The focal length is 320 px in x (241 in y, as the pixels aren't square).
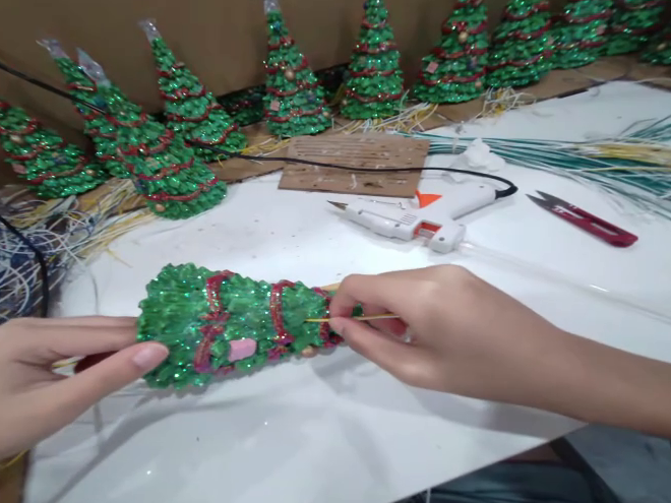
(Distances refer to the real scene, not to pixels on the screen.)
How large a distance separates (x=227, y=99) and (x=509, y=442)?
61.3 centimetres

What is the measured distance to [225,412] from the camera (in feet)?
0.679

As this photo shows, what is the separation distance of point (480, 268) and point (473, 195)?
0.330ft

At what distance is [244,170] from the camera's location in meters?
0.428

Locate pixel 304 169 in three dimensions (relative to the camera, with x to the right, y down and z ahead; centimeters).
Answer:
(-4.0, -13.6, 39.8)

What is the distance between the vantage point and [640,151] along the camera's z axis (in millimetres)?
341

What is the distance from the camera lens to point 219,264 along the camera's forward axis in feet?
1.019

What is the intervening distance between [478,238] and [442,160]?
0.156m

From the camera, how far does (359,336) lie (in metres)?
0.163

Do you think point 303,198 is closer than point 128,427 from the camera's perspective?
No

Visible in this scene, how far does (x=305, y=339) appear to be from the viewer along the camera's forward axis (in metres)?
0.197

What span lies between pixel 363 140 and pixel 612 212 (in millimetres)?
276

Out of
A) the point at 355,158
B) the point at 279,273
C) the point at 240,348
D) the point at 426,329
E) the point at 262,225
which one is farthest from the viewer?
the point at 355,158

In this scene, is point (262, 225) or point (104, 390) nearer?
point (104, 390)

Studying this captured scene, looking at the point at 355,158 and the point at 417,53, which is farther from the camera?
the point at 417,53

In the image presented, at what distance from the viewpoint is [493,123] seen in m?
0.449

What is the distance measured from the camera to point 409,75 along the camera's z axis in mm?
514

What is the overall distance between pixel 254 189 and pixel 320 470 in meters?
0.362

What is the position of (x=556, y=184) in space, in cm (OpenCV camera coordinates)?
(22.1, -9.0, 34.0)

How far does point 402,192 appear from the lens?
0.355m

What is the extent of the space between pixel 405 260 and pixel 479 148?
202 mm

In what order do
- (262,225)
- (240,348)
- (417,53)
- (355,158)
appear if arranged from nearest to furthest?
(240,348), (262,225), (355,158), (417,53)

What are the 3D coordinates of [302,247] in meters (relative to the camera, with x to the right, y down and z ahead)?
(-0.034, -0.006, 0.317)
